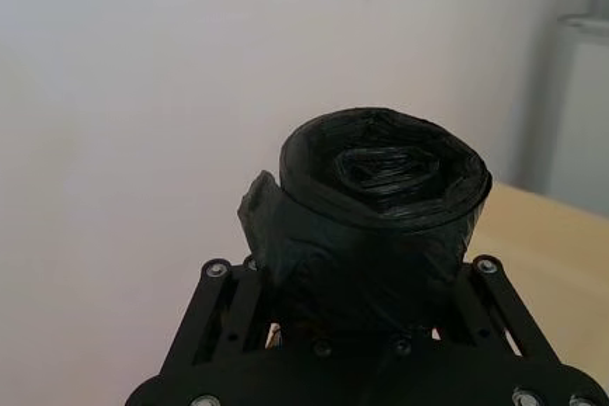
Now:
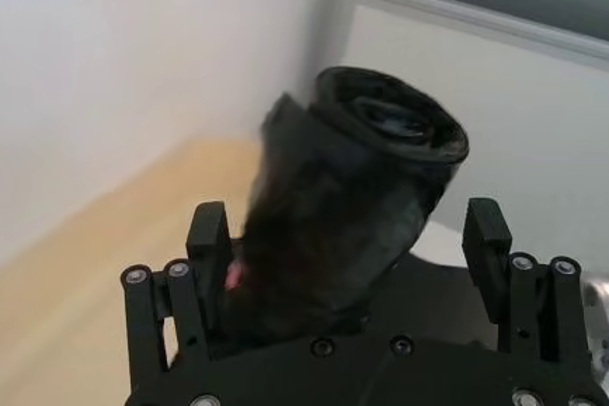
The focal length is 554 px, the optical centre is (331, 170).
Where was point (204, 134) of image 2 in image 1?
hidden
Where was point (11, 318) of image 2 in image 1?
hidden
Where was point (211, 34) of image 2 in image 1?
[446, 87]
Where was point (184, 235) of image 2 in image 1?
hidden
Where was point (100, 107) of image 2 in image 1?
hidden
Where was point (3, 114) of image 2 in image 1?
hidden
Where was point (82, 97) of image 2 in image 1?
hidden
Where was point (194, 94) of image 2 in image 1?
hidden
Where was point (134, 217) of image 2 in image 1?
hidden
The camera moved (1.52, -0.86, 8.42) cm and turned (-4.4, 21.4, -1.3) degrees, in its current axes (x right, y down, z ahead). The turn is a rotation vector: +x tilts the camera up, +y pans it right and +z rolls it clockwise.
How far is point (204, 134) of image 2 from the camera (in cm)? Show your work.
Same point in image 1: hidden, so can't triangulate
Depth by eye: about 62.7 cm
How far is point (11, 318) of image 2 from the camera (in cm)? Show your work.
Same point in image 1: hidden, so can't triangulate
Depth by eye: about 40.4 cm
